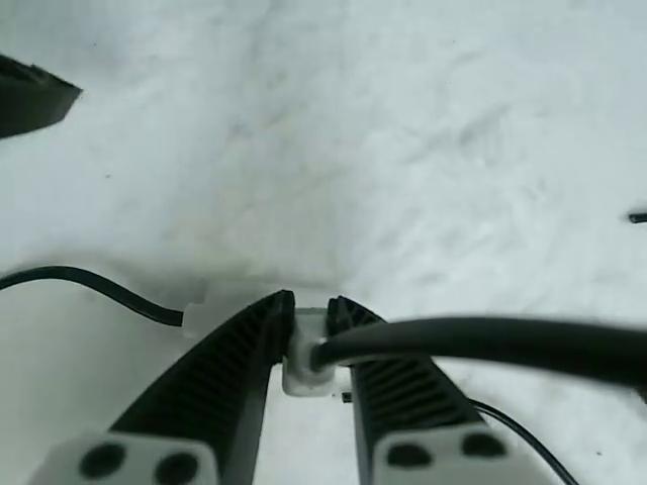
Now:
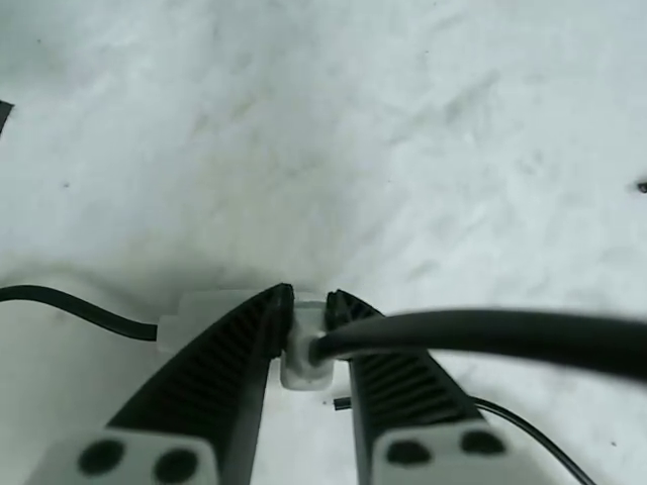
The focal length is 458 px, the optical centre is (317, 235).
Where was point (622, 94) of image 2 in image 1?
[621, 133]
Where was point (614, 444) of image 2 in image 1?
[599, 453]
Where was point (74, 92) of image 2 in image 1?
[121, 93]
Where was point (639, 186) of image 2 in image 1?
[630, 216]
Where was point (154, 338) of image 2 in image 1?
[179, 324]
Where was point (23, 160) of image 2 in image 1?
[69, 151]
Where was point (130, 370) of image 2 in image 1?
[154, 352]
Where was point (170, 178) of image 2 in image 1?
[203, 178]
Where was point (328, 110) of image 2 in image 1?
[352, 127]
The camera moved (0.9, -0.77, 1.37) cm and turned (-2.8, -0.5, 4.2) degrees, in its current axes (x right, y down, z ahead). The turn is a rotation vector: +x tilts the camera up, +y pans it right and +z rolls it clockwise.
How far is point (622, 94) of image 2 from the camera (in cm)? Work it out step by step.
Match in image 1: (621, 133)
Lens distortion: small
Corrected for the turn = (621, 133) rotated by (2.8, 0.5, -4.2) degrees = (622, 86)
Parallax in y = 86 - 94 = -8 px, too small to triangulate
Depth by eye ≈ 18.5 cm
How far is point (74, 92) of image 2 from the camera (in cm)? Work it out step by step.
Match in image 1: (121, 93)
Lens distortion: small
Corrected for the turn = (121, 93) rotated by (2.8, 0.5, -4.2) degrees = (112, 84)
Parallax in x = 112 - 74 = 38 px
Pixels from centre = 112 - 317 = -205 px
Depth = (focal length · move right - pixels from centre · move ahead) / parallax = (458 · 0.9 - (-205) · 1.37) / 38 = (412.2 - (-280.85)) / 38 = 693.05 / 38 = 18.2 cm
